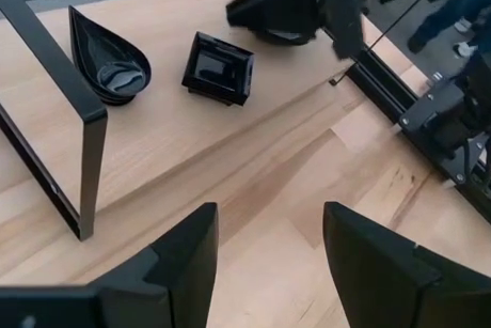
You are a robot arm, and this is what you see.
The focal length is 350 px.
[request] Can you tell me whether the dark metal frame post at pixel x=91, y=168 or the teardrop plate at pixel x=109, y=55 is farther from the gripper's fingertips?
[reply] teardrop plate
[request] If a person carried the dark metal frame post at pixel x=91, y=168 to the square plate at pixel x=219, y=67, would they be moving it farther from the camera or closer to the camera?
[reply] farther
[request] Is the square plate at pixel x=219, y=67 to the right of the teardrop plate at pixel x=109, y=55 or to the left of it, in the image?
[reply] right
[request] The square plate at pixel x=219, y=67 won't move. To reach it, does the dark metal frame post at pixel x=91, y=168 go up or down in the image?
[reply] up
